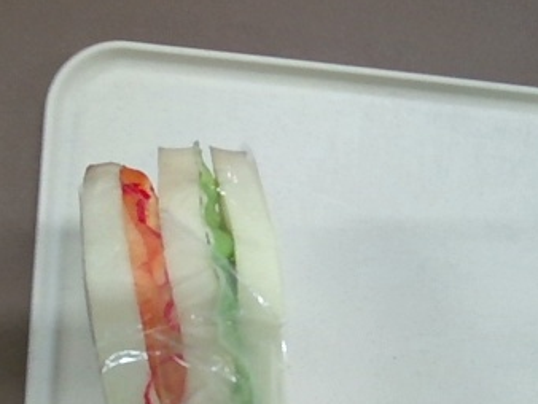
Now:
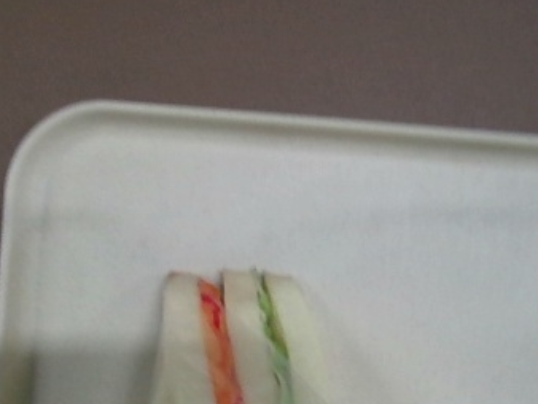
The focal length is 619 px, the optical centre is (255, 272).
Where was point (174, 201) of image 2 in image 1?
[175, 122]
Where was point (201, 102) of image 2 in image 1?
[197, 44]
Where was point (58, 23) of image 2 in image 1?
out of view
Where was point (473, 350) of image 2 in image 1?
[403, 243]
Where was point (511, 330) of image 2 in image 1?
[432, 228]
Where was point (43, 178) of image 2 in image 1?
[74, 101]
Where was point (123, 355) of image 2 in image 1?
hidden
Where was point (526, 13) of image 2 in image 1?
out of view
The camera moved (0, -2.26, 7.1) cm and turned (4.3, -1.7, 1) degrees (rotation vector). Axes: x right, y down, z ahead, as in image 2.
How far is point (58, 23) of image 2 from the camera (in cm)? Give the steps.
Match in image 1: out of view, so can't triangulate
Depth ≈ 23.1 cm
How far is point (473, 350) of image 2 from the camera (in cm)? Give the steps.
Match in image 1: (403, 243)
Lens distortion: small
Corrected for the turn = (403, 243) rotated by (-4.3, 1.7, -1) degrees = (422, 287)
Disparity in y = 287 - 350 = -63 px
Pixels from centre = 287 - 272 = 15 px
Depth = (focal length · move down - pixels from centre · move ahead) / disparity = (619 · (-2.26) - 15 · 7.1) / (-63) = (-1398.94 - 106.5) / (-63) = -1505.44 / (-63) = 23.9 cm
